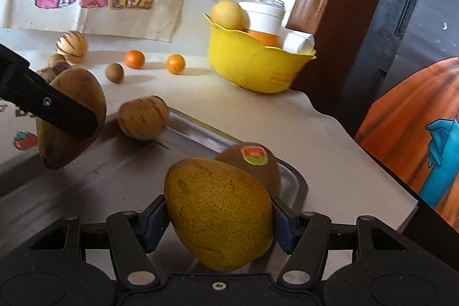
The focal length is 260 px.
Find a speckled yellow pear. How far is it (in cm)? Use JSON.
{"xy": [219, 211], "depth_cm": 11.0}
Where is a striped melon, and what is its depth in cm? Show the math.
Pixel: (144, 118)
Opposite edges: (118, 124), (169, 114)
Size in pixels = √((169 − 118)² + (124 − 114)²) = 52 px
Physical size ≈ 5.0 cm
Depth = focal length × physical size ÷ size in pixels = 260 × 5.0 ÷ 52 = 25.0 cm
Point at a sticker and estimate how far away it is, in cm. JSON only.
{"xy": [254, 156], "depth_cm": 19.4}
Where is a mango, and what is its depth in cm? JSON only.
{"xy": [81, 88], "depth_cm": 15.2}
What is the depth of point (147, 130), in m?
0.237
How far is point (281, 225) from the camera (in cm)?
10.8
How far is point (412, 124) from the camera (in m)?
0.529
